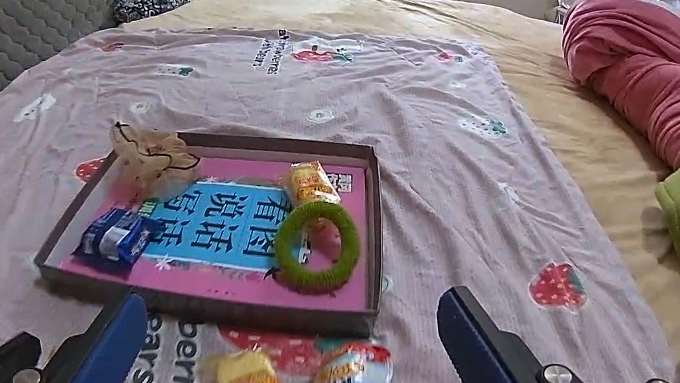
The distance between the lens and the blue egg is 21 centimetres.
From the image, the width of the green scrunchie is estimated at 7 centimetres.
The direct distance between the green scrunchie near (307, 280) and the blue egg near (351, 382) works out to 12 centimetres.
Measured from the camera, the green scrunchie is 32 centimetres away.
